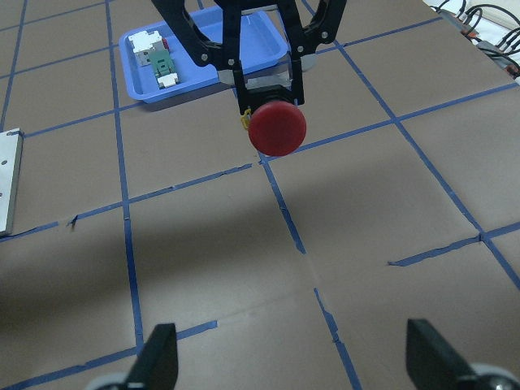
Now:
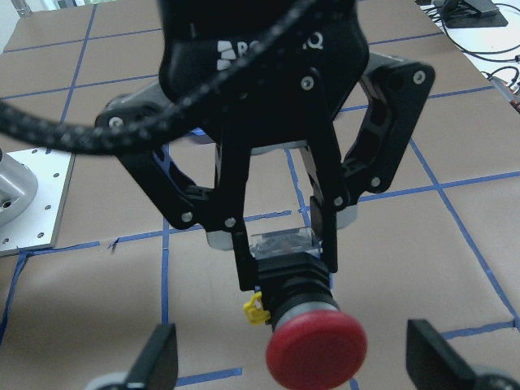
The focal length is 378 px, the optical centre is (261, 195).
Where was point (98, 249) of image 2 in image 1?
[57, 229]
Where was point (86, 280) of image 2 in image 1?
[48, 261]
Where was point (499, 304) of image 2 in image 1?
[464, 221]
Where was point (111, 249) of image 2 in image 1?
[71, 226]
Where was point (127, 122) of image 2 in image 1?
moved
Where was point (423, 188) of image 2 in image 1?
[381, 123]
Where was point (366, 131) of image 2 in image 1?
moved
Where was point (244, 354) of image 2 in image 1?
[218, 307]
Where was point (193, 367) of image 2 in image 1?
hidden
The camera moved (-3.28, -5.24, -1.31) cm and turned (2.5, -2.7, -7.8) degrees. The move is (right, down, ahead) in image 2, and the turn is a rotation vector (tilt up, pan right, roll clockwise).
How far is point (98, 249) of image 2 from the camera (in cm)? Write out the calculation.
Match in image 1: (57, 229)
Lens distortion: small
Without the rotation = (57, 229) rotated by (-2.5, 2.7, 7.8) degrees = (75, 218)
Parallax in y = 218 - 249 = -31 px
Pixels from centre = 218 - 195 = 23 px
Depth = (focal length * move down - pixels from centre * move ahead) / parallax = (378 * (-5.24) - 23 * (-1.31)) / (-31) = (-1980.72 - (-30.13)) / (-31) = -1950.59 / (-31) = 62.9 cm
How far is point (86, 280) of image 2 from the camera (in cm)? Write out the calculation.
Match in image 1: (48, 261)
Lens distortion: small
Without the rotation = (48, 261) rotated by (-2.5, 2.7, 7.8) degrees = (62, 248)
Parallax in y = 248 - 280 = -32 px
Pixels from centre = 248 - 195 = 53 px
Depth = (focal length * move down - pixels from centre * move ahead) / parallax = (378 * (-5.24) - 53 * (-1.31)) / (-32) = (-1980.72 - (-69.43)) / (-32) = -1911.29 / (-32) = 59.7 cm
